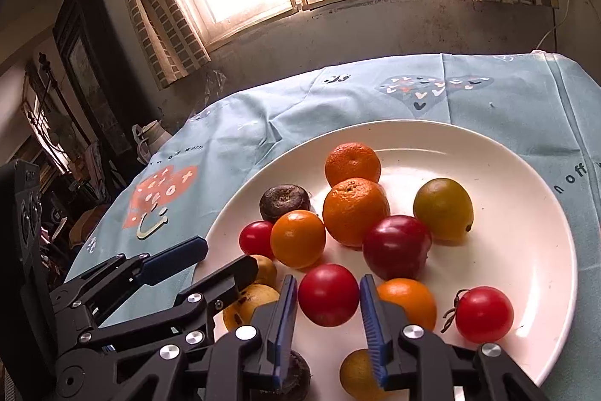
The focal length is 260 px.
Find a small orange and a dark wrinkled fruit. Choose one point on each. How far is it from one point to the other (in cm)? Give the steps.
Small orange: pixel (356, 204), depth ≈ 16.2 cm
Dark wrinkled fruit: pixel (283, 199), depth ≈ 20.8 cm
Difference in the image plane ≈ 5.4 cm
Depth difference = 20.8 − 16.2 = 4.6 cm
Straight-line distance = √(difference in the image plane² + depth difference²) = √(5.4² + 4.6²) = 7.1 cm
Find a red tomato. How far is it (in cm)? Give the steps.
Position in the image: (328, 291)
Opposite edges: (307, 273), (351, 317)
Size in the image = √((351 − 307)² + (317 − 273)²) = 62 px
Actual size ≈ 2.8 cm
Depth = focal length × actual size / size in the image = 260 × 2.8 / 62 = 11.7 cm
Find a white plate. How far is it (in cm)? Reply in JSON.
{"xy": [517, 248], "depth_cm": 13.4}
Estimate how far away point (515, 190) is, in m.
0.151
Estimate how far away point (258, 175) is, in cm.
23.2
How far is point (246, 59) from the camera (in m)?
0.936
